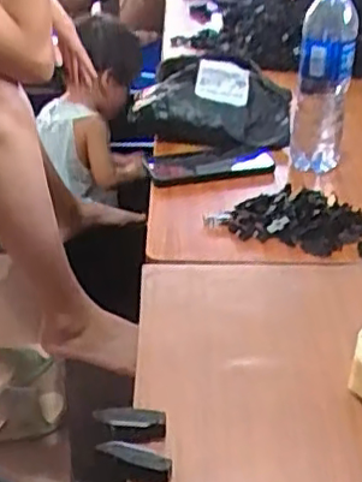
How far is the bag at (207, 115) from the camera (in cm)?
108.5
